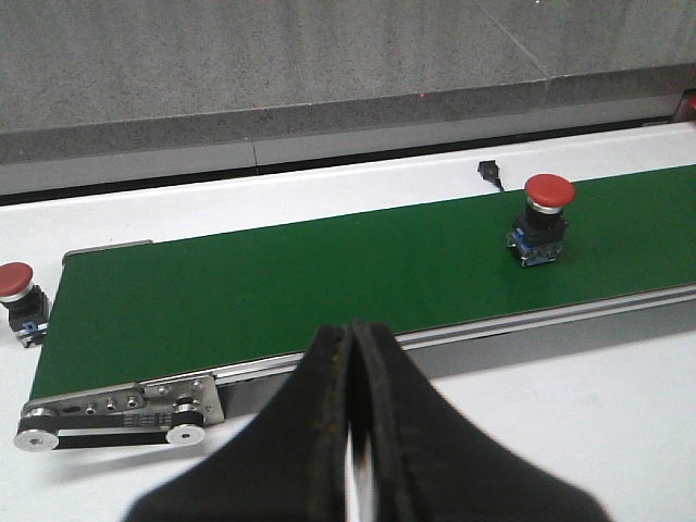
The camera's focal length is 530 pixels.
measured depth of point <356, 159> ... 0.703 m
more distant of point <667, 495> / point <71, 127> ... point <71, 127>
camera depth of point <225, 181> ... 0.675 m
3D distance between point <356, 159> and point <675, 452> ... 0.464 m
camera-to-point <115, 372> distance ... 0.392 m
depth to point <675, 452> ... 0.409 m
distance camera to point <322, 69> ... 0.687 m
